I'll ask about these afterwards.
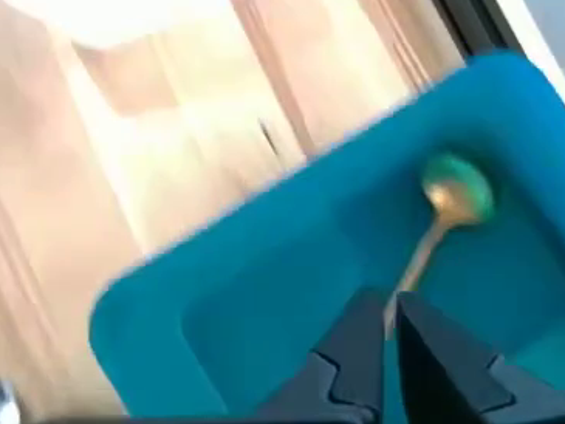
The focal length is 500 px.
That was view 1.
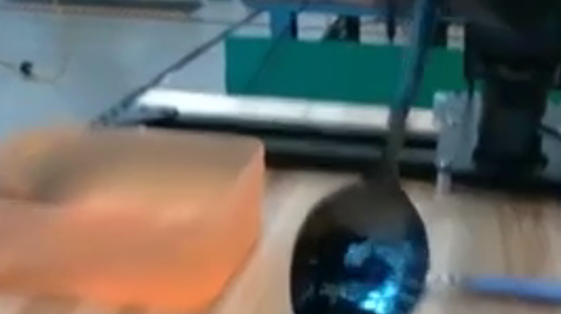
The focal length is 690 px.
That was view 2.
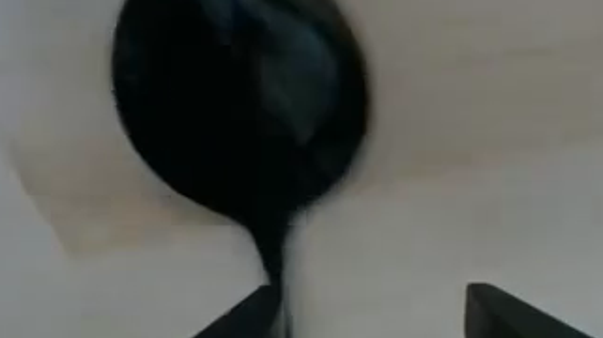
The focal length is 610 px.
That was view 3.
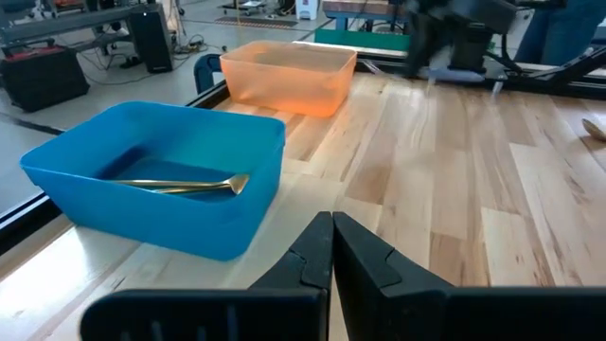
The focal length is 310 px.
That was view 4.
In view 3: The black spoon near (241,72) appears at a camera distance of 3.9 in.
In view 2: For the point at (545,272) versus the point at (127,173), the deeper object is the point at (127,173).
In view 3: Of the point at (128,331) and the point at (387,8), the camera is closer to the point at (387,8).
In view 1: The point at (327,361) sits 2.8 in from the camera.
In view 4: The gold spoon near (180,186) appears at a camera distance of 11.6 in.
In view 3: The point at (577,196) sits 4.5 in from the camera.
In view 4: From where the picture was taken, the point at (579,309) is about 1.4 in away.
